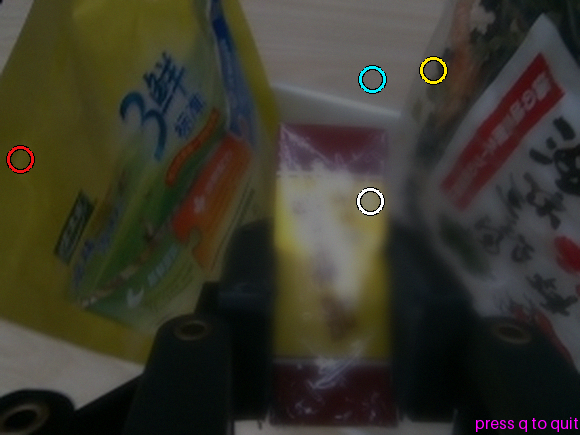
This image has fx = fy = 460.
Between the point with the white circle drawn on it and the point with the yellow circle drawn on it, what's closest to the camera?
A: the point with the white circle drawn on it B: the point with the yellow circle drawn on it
A
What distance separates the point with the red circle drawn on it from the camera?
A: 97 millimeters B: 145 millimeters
A
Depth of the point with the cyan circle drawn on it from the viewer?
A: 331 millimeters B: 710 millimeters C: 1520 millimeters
A
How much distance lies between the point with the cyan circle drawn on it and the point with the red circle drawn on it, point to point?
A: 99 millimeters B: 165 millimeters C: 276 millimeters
C
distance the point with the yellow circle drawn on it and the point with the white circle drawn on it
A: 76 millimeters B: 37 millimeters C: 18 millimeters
A
